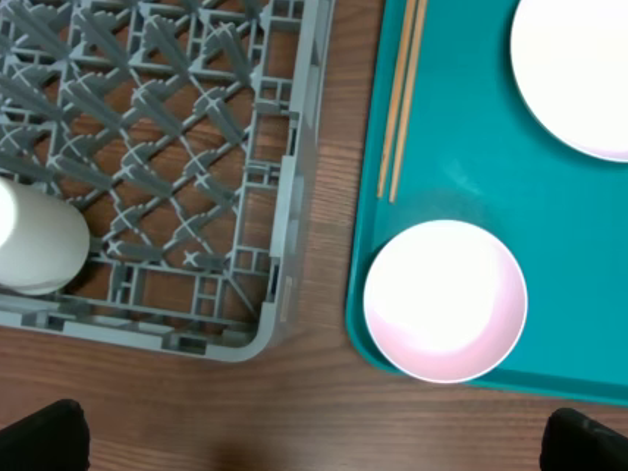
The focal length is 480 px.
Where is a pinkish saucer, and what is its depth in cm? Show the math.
Position in the image: (443, 286)
Opposite edges: (364, 301), (526, 301)
Apparent span = 526 - 364 = 162 px
Real span: about 11.9 cm
Distance from the camera = focal length * real span / apparent span = 480 * 11.9 / 162 = 35.3 cm
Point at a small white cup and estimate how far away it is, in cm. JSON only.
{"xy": [0, 228], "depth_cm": 28.2}
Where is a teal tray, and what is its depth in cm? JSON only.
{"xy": [619, 231], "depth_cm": 39.4}
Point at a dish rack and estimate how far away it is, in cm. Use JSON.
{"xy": [115, 106], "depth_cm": 40.9}
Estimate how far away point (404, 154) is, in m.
0.403
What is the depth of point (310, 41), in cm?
30.9
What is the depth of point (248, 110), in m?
0.406
